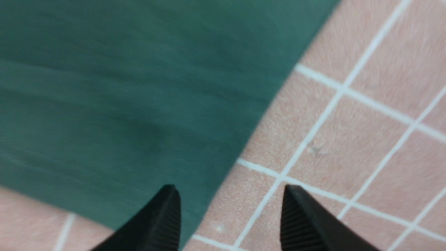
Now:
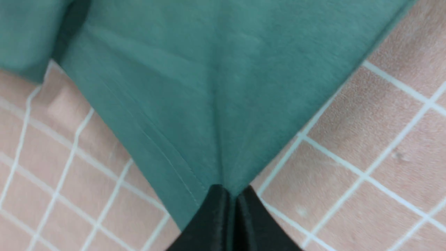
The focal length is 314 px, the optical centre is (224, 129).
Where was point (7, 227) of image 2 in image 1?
out of view
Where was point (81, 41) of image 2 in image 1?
out of view
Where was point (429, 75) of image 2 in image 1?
[340, 55]
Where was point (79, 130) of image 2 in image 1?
out of view
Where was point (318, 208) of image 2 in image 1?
[237, 220]
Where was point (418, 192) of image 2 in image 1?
[338, 181]
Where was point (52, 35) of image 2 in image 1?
out of view
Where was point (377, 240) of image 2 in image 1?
hidden
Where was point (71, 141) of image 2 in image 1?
out of view
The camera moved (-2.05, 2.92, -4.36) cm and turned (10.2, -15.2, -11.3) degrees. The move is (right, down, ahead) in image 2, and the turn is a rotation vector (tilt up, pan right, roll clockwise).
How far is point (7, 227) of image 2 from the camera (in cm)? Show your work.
Match in image 1: out of view, so can't triangulate
Depth by eye ≈ 25.7 cm
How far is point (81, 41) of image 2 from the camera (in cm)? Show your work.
Match in image 1: out of view, so can't triangulate
Depth by eye ≈ 18.8 cm
